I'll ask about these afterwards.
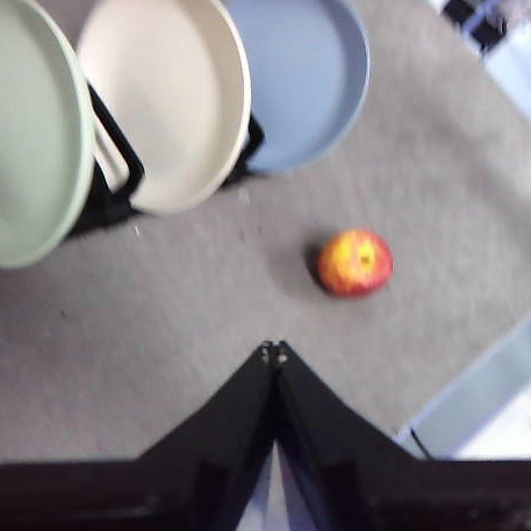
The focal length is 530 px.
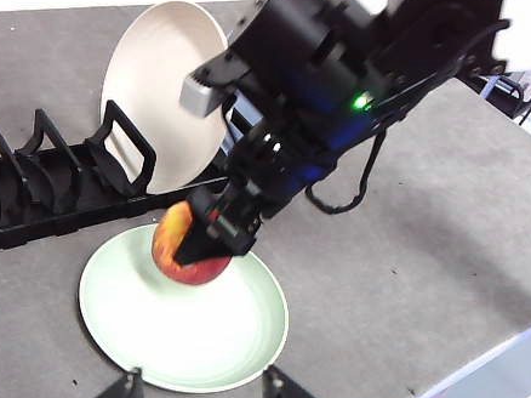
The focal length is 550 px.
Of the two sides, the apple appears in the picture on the left.
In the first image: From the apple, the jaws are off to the left as seen in the photo.
